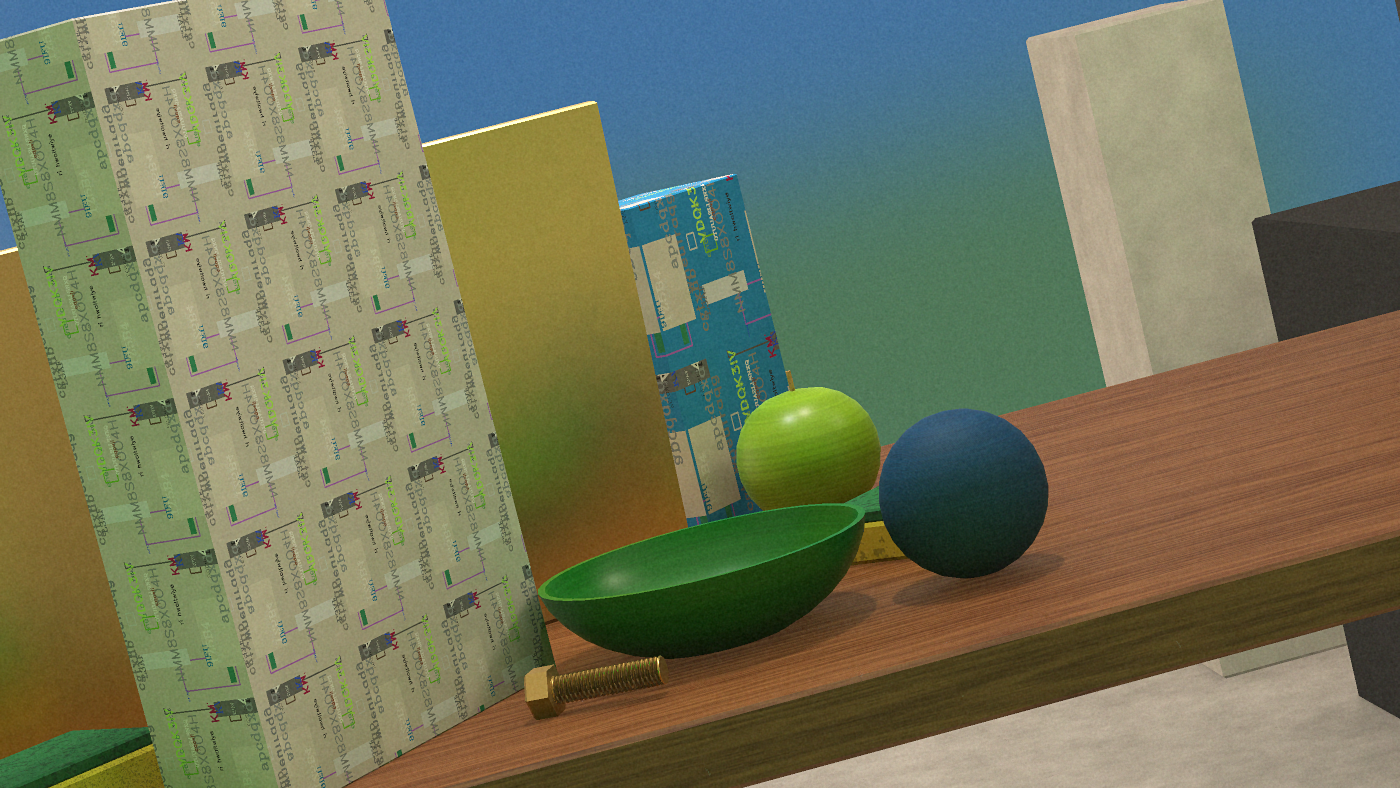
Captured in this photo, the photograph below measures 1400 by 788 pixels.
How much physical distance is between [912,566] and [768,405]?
19.0cm

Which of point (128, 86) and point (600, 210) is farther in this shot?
point (600, 210)

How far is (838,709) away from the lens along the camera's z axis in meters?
1.161

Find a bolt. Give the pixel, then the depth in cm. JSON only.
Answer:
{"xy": [588, 684], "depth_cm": 121.9}

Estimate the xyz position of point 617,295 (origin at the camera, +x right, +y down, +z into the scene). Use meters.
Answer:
(-0.038, -0.046, 1.431)

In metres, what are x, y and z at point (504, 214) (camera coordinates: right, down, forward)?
(-0.089, -0.082, 1.404)

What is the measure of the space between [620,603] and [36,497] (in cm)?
27.0

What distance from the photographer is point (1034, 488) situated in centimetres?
127.0

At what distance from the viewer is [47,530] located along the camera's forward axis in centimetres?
133.0

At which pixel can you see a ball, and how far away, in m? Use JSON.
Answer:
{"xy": [963, 493], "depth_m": 1.257}

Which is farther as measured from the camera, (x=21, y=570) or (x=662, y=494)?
(x=662, y=494)

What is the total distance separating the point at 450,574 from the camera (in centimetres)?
126.5

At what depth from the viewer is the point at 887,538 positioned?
54.14 inches

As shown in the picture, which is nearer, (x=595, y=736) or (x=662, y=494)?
(x=595, y=736)

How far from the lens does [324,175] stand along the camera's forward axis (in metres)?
1.234

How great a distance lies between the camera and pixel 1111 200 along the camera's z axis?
357.9 cm

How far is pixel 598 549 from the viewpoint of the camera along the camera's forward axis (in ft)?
4.722

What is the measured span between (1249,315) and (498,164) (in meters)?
2.322

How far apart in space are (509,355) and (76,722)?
0.254 meters
